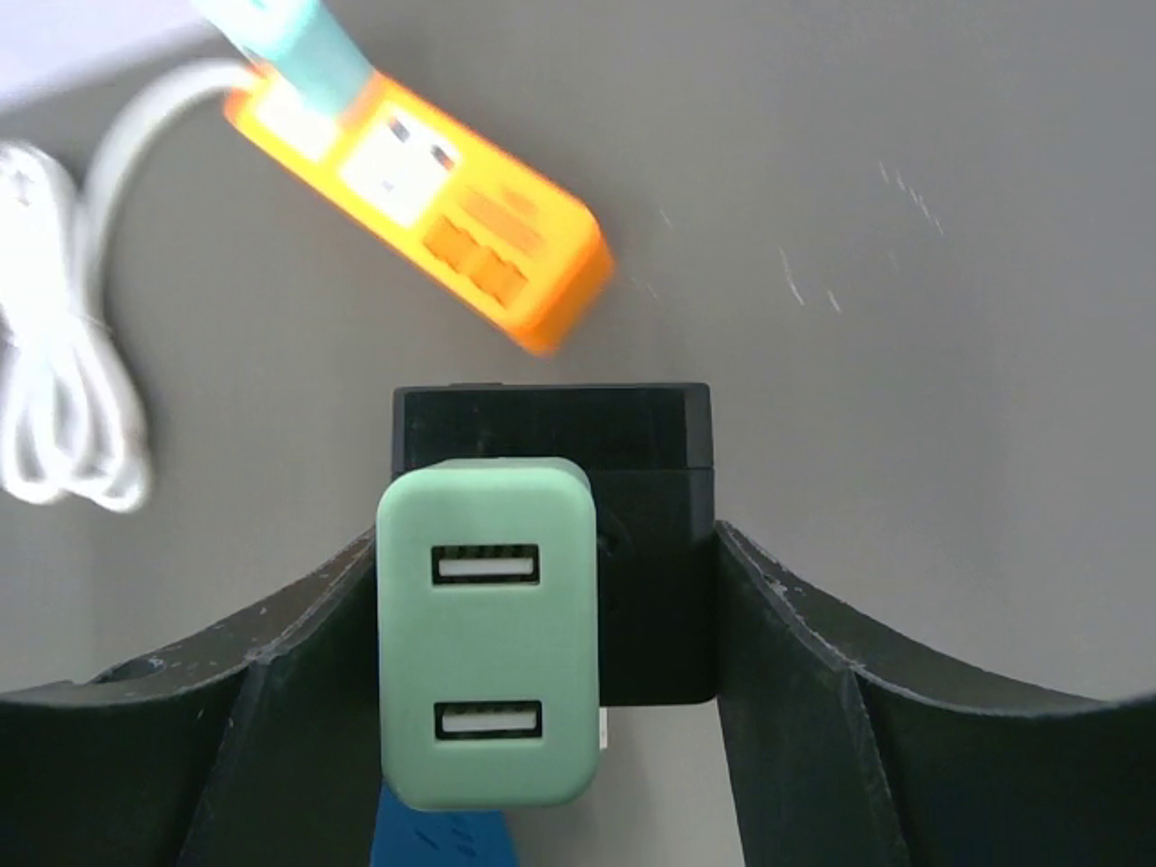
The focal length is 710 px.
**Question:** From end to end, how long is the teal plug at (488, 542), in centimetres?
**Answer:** About 4.7 cm

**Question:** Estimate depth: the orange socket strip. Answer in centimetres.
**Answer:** About 24.4 cm

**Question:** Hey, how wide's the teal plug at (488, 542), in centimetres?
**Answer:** About 2.9 cm

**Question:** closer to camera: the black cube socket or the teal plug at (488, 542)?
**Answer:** The teal plug

